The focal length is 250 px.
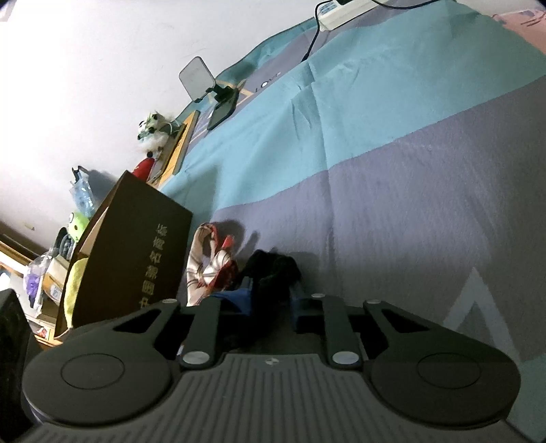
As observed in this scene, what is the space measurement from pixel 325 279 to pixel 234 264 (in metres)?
0.072

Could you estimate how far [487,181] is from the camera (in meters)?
0.107

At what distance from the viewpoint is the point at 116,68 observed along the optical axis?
46.8cm

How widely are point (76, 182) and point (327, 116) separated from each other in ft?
3.162

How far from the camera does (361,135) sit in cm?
19.2

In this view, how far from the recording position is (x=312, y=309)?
93 millimetres

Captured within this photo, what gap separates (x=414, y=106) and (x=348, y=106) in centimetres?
6.8

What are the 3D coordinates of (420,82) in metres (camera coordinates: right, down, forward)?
(0.127, -0.120, 0.169)

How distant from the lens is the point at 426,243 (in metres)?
0.122

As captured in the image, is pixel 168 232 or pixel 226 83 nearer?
pixel 168 232

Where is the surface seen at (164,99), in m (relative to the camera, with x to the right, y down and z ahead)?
(-0.284, -0.319, 0.568)

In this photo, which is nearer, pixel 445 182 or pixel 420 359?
pixel 420 359

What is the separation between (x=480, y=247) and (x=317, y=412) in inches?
4.64

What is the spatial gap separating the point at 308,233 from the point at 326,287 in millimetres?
45

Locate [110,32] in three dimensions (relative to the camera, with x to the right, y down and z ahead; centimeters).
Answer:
(-38.6, -44.7, 37.9)

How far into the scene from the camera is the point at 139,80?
0.511 metres

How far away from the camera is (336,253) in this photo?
0.161 metres

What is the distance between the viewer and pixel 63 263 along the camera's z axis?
2.376 ft

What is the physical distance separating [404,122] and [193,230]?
265 mm

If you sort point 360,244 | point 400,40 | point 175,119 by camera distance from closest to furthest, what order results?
1. point 360,244
2. point 400,40
3. point 175,119

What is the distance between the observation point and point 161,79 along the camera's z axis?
1.697 ft

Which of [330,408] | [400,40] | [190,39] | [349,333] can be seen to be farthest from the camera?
[190,39]

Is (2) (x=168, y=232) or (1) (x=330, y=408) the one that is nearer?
(1) (x=330, y=408)
